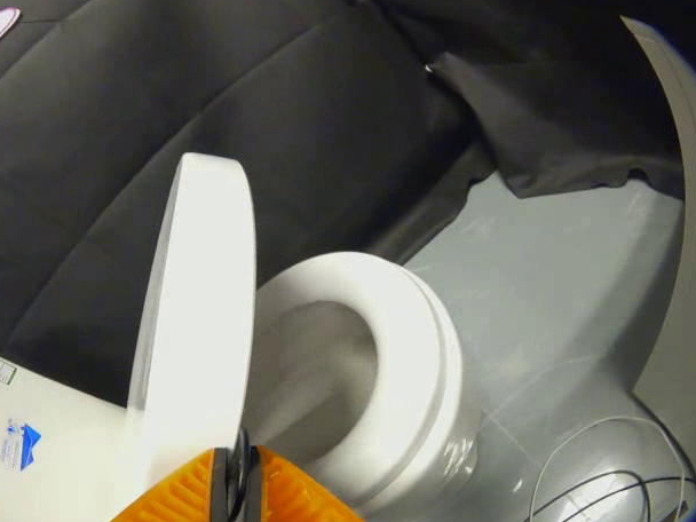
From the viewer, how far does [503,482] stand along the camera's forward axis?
44.6 centimetres

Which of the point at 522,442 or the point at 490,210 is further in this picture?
the point at 490,210

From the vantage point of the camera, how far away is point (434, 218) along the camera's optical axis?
904 millimetres

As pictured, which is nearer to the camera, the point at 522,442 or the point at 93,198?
the point at 522,442

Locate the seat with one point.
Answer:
(408,358)

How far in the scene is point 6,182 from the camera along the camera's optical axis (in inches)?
17.67

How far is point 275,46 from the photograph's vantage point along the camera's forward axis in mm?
614

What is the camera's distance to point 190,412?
0.385 ft

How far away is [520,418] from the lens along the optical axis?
0.510 m

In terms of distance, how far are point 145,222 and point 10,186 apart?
0.280 meters

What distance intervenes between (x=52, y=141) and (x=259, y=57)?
42.1 centimetres

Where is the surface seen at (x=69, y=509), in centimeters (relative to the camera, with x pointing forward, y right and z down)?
(22.7, -27.3, 30.6)

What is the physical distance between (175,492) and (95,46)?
73.9cm

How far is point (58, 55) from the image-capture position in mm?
418

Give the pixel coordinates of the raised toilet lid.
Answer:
(195, 314)

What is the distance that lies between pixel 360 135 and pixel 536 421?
695 mm

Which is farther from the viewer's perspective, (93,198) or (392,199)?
(392,199)

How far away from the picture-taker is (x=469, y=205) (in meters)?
0.912

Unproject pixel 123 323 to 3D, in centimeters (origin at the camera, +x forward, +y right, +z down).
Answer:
(66.0, -45.7, 14.3)
